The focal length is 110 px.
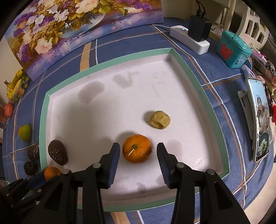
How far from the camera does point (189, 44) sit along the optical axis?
0.191 m

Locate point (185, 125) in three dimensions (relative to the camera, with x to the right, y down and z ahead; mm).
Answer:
(68, 10, 141)

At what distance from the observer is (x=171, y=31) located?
8.20 inches

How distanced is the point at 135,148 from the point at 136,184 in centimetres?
5.7

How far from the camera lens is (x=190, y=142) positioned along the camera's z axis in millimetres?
132

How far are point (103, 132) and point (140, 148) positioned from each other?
2.71 inches

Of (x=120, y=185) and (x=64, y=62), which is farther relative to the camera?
(x=64, y=62)

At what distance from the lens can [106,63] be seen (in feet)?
0.550

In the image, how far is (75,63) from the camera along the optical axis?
0.221 meters

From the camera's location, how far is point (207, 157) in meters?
0.121

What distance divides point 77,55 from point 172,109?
0.305 metres

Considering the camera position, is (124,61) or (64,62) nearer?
(124,61)

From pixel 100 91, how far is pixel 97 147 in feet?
0.321

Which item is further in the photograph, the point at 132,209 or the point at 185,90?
the point at 185,90

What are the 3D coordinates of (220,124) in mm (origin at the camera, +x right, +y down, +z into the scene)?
(136, 10, 134)

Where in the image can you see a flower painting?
(82, 28)

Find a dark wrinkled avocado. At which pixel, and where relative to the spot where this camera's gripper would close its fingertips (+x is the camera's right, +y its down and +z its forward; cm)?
(57, 152), offset (-12.5, 1.6, -0.6)

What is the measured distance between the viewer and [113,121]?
0.156 m

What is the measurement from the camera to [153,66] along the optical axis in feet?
0.598
